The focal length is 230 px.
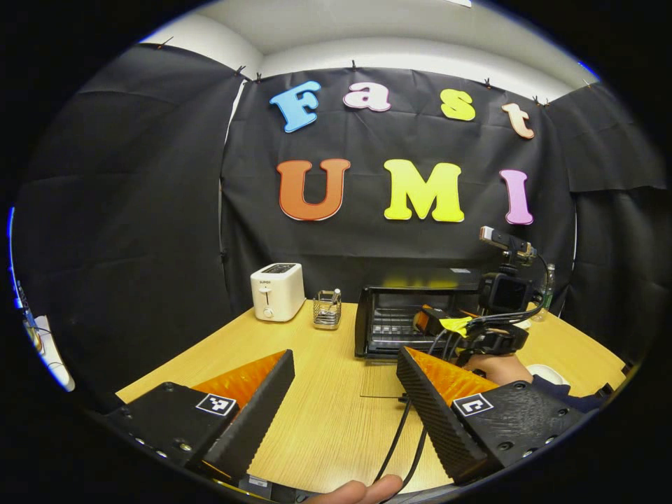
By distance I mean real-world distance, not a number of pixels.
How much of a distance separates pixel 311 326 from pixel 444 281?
0.35 metres

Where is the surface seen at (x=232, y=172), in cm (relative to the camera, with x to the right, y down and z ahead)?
(-43.9, -38.0, 81.7)

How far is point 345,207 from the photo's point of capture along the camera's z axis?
0.82 meters

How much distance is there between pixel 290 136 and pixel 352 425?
105.0 cm

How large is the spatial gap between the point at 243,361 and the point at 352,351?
0.23 m

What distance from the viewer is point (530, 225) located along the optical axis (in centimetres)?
68.6

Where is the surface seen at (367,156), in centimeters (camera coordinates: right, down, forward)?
(11.7, -42.6, 79.8)

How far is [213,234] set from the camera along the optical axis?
2.678 feet

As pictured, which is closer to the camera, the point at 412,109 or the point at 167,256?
the point at 167,256

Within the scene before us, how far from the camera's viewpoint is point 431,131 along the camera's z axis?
75.1 cm

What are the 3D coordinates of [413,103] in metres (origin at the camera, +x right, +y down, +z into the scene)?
(0.329, -0.760, 0.743)

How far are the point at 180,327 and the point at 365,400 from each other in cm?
74.4

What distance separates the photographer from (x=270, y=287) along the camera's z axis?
562 millimetres

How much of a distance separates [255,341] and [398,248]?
0.60 meters

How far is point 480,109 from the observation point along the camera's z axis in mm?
690

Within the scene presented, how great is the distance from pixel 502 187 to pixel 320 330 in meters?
0.92

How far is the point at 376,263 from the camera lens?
2.664ft

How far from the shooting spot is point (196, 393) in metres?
0.07

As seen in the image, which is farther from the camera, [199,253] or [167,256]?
[199,253]

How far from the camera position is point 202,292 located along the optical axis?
30.39 inches
